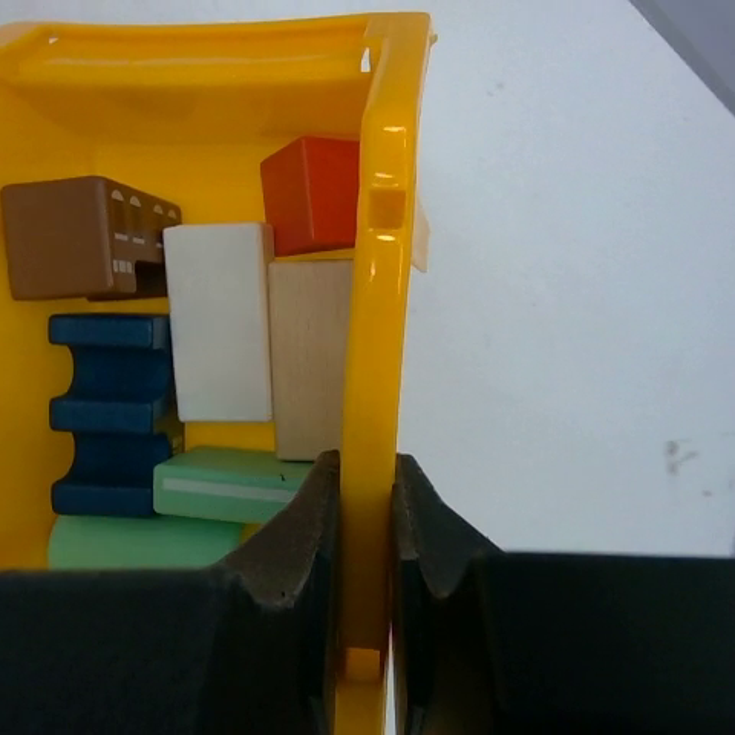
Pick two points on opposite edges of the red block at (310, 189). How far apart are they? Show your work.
Real size ≈ 3.2 cm
Opposite edges: (310, 137), (310, 253)
Apparent size = 253 − 137 = 116 px
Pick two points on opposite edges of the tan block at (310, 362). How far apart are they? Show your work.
Real size ≈ 5.9 cm
Opposite edges: (310, 261), (310, 460)
Apparent size = 460 − 261 = 199 px
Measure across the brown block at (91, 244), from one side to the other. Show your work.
Real size ≈ 3.1 cm
Opposite edges: (91, 176), (91, 299)
Apparent size = 299 − 176 = 123 px
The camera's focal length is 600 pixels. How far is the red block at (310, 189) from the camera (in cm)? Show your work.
Depth = focal length × real size / apparent size = 600 × 3.2 / 116 = 16.6 cm
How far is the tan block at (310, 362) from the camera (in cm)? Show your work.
Depth = focal length × real size / apparent size = 600 × 5.9 / 199 = 17.8 cm
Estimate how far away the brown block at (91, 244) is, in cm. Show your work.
Depth = focal length × real size / apparent size = 600 × 3.1 / 123 = 15.1 cm
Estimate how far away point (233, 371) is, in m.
0.180
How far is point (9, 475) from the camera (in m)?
0.173
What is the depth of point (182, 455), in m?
0.187
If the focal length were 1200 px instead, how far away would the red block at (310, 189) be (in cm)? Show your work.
Depth = focal length × real size / apparent size = 1200 × 3.2 / 116 = 33.1 cm
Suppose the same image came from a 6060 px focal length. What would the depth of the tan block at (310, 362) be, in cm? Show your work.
Depth = focal length × real size / apparent size = 6060 × 5.9 / 199 = 179.7 cm
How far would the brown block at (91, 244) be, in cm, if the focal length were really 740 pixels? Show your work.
Depth = focal length × real size / apparent size = 740 × 3.1 / 123 = 18.7 cm
